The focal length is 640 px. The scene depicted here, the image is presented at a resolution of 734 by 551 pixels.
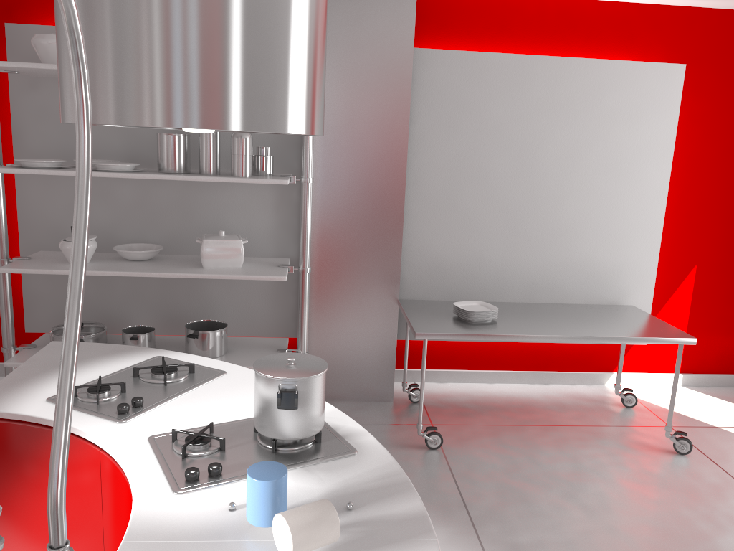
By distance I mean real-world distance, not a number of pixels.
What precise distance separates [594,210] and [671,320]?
3.85ft

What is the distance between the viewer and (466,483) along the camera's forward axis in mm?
3175

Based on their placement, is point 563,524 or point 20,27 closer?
point 563,524

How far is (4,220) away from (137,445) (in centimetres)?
246

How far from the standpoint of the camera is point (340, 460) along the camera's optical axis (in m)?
1.55

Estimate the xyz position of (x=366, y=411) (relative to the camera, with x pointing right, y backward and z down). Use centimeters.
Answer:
(0, -397, 85)

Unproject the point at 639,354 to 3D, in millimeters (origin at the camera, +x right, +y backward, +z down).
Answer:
(1976, -4605, 569)

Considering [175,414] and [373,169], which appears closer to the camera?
[175,414]

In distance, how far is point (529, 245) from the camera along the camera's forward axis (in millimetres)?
4060

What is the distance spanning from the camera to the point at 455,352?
4490 millimetres

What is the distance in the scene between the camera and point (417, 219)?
3968mm

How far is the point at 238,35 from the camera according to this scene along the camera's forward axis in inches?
52.3

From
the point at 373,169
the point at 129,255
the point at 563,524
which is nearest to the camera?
the point at 563,524

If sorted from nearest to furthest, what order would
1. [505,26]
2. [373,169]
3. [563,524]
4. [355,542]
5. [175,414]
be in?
[355,542] < [175,414] < [563,524] < [373,169] < [505,26]

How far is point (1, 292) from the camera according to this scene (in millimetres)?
3519

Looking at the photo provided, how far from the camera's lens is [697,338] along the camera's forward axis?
4.62 m

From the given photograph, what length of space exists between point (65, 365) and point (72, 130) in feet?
11.9

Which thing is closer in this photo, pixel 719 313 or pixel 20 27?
pixel 20 27

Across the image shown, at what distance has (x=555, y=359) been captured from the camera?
4.56 metres

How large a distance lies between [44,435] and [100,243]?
234cm

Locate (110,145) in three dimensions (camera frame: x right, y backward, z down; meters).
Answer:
(-1.50, -3.73, -0.76)

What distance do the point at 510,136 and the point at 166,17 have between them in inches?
116

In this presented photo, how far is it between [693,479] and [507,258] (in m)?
1.61
